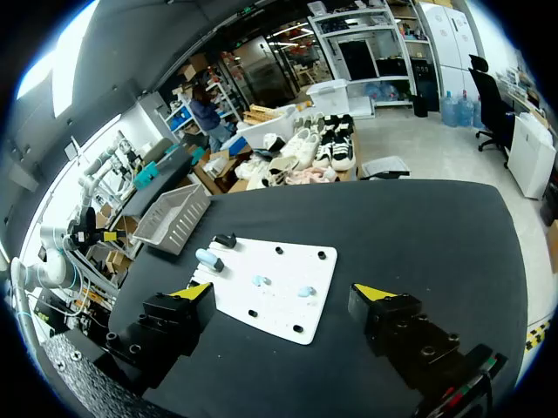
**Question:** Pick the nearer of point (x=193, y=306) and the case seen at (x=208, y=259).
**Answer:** point (x=193, y=306)

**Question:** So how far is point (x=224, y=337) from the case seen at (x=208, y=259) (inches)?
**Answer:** 5.9

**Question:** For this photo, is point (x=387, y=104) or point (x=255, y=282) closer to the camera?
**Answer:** point (x=255, y=282)

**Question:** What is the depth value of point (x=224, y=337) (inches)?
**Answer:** 10.2

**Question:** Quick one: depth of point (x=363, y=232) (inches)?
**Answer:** 11.5

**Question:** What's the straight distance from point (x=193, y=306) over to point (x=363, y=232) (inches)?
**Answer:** 11.2

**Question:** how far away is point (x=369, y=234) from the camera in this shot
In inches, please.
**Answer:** 11.2

